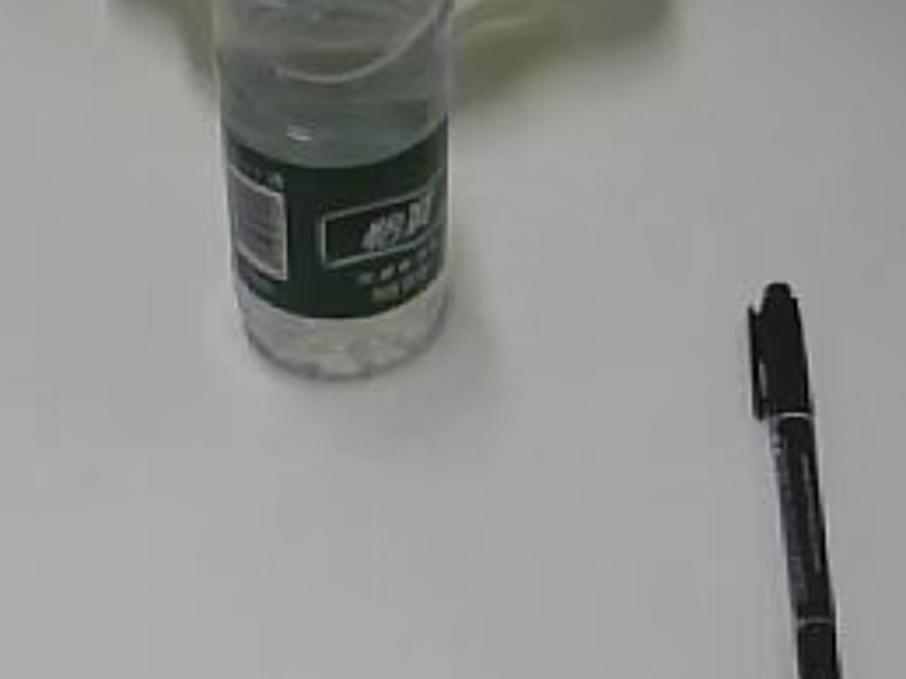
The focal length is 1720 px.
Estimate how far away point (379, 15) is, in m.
0.399
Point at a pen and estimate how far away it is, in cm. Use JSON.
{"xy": [774, 327], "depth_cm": 46.8}
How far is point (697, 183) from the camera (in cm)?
52.0
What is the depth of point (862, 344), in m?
0.473
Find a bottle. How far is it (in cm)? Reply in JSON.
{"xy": [334, 12], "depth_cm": 39.8}
